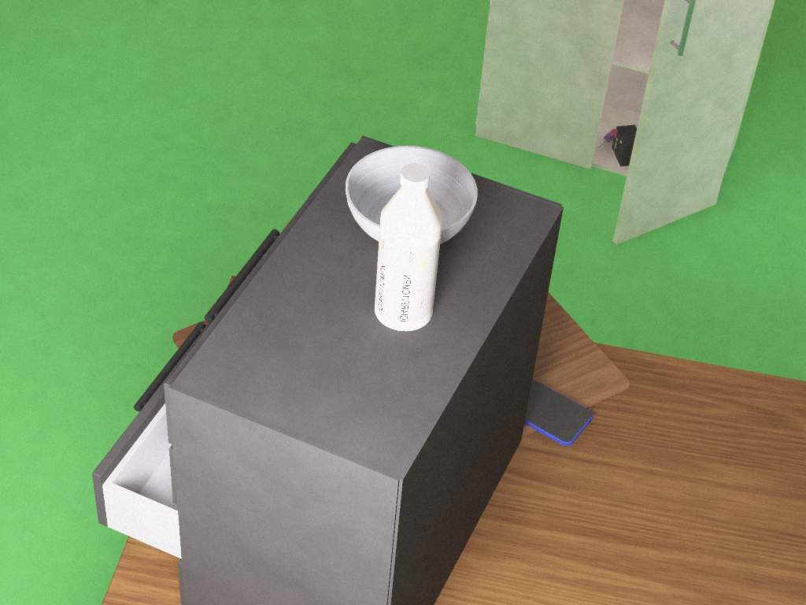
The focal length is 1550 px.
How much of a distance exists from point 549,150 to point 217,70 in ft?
2.751

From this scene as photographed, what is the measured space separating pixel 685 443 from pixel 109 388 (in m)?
1.296

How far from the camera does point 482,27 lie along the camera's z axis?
396.9cm

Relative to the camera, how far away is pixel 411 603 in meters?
1.849

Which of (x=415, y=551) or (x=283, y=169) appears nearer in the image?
(x=415, y=551)

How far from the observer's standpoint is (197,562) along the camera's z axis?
1.855 metres

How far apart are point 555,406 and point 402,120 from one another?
1.585m

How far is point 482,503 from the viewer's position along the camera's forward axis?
2.079 metres

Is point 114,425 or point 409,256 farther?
point 114,425

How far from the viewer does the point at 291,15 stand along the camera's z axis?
395.8cm

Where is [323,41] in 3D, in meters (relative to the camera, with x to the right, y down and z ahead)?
(-0.199, -0.655, 3.890)

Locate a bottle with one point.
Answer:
[408, 253]

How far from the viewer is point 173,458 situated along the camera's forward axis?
1.743 meters

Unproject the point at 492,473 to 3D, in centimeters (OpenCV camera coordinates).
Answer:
(11.9, 22.7, 206.4)

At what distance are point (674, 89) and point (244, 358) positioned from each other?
1.728 metres

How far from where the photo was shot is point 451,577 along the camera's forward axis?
2031mm

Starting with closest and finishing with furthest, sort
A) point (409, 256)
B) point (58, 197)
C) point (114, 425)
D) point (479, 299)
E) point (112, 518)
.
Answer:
point (409, 256), point (479, 299), point (112, 518), point (114, 425), point (58, 197)

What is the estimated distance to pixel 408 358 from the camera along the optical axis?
1.689 m
